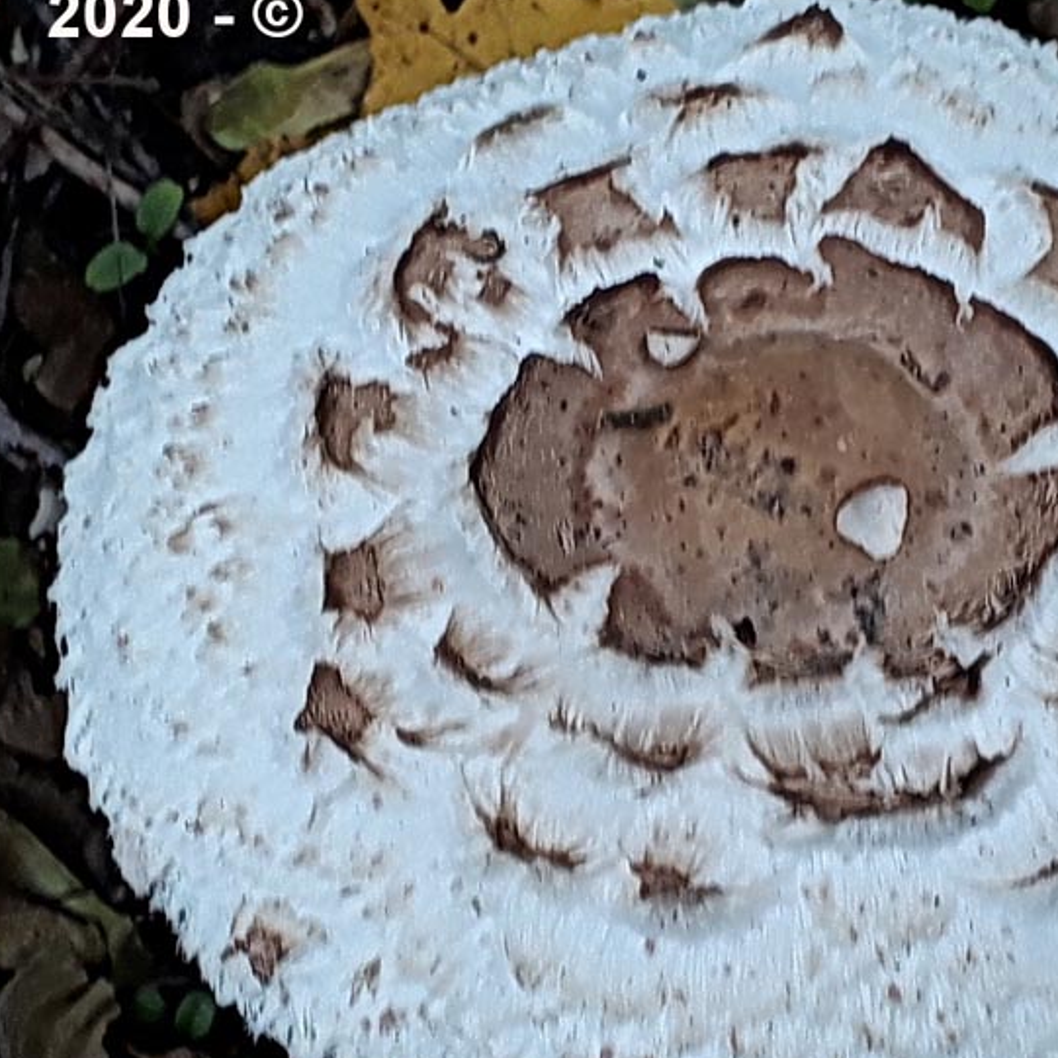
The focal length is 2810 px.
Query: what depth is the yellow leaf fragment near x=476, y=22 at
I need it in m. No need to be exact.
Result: approximately 0.29 m
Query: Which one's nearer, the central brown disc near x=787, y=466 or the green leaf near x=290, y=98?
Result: the central brown disc
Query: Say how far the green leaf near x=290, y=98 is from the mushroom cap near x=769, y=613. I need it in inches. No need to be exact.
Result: approximately 4 in
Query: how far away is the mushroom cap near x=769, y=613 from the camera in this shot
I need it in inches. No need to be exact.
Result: approximately 9 in
